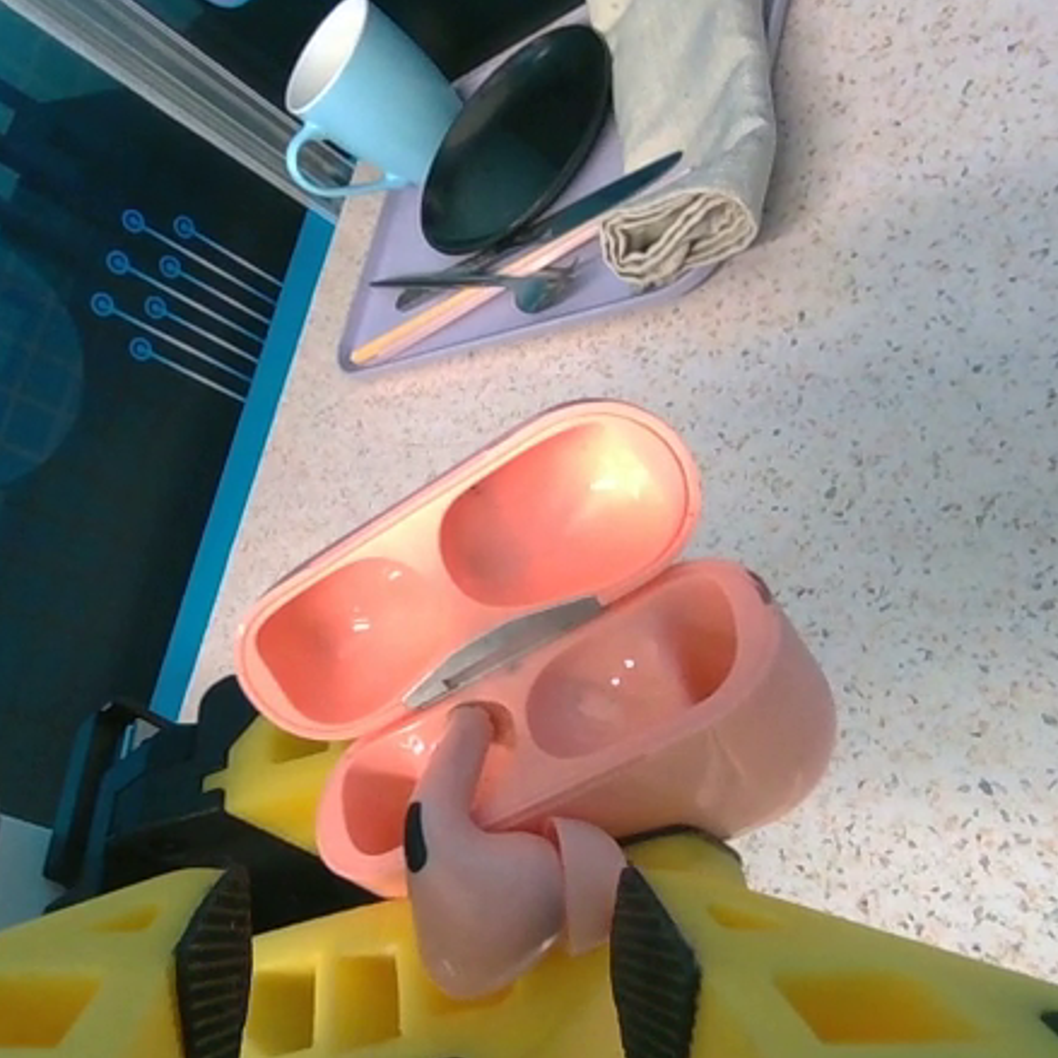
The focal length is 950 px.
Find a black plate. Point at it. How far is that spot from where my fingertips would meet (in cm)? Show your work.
Where the fingertips would meet: at (429, 916), depth ≈ 9.3 cm
Black plate: at (521, 136), depth ≈ 56.1 cm
Forward = object depth − fingertip depth = 56.1 − 9.3 = 46.8 cm
Right of the fingertips ≈ 6.2 cm
Down from the fingertips ≈ -29.1 cm
Total distance = √(forward² + right² + down²) = √(46.8² + 6.2² + (-29.1)²) = 55.5 cm
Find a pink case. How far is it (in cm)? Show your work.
Pixel: (656, 700)
Edge pixels: (410, 496), (614, 834)
Apparent span = √((614 − 410)² + (834 − 496)²) = 395 px
Actual span ≈ 4.3 cm
Distance = focal length × actual span / apparent span = 950 × 4.3 / 395 = 10.3 cm
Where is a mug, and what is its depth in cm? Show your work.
Pixel: (367, 92)
Edge pixels: (300, 58), (422, 180)
Apparent span = √((422 − 300)² + (180 − 58)²) = 173 px
Actual span ≈ 11.3 cm
Distance = focal length × actual span / apparent span = 950 × 11.3 / 173 = 62.1 cm
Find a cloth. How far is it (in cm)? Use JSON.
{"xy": [688, 37], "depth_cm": 45.9}
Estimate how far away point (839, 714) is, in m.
0.319
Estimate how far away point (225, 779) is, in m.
0.136
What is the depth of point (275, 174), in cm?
80.6
